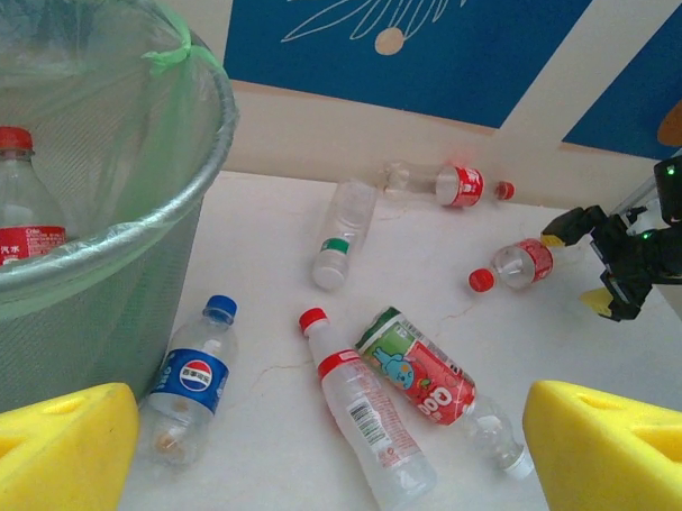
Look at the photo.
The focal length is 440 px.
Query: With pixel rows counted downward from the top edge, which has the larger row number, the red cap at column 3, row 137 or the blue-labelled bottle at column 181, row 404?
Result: The blue-labelled bottle.
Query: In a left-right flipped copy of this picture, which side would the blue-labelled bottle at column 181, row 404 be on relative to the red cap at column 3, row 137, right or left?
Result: Left.
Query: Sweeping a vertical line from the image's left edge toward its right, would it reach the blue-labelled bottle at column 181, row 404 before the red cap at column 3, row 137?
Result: No.
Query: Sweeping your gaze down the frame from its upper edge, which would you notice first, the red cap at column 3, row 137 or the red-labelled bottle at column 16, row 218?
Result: The red cap.
